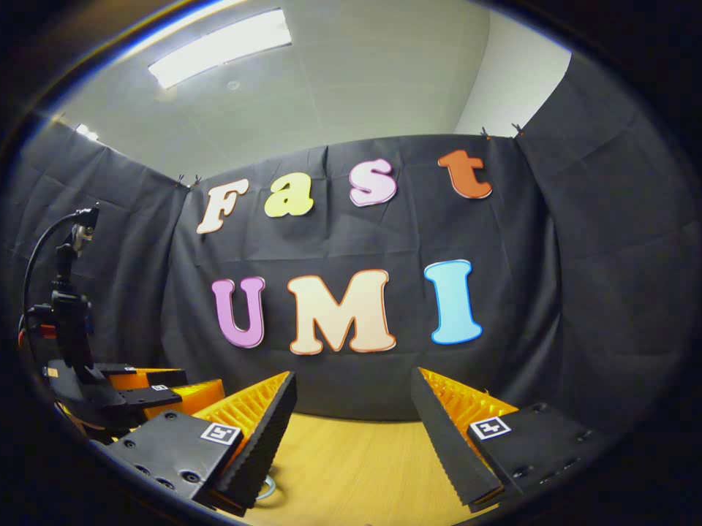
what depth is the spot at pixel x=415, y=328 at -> It's about 27.3 in away.
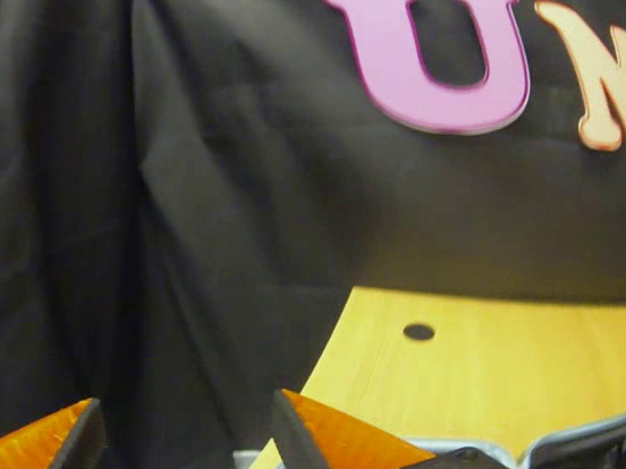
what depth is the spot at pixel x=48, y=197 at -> It's about 15.0 in away.
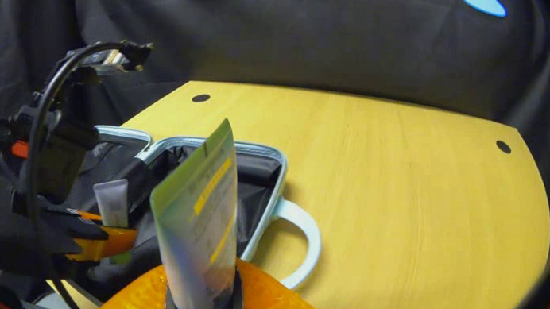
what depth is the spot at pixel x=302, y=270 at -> It's about 10.2 in away.
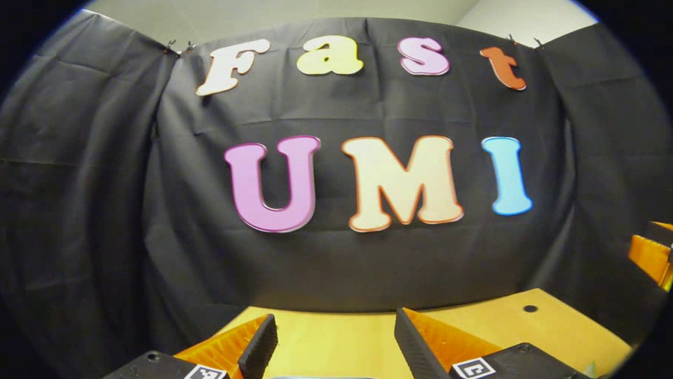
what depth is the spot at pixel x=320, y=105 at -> It's about 28.6 in away.
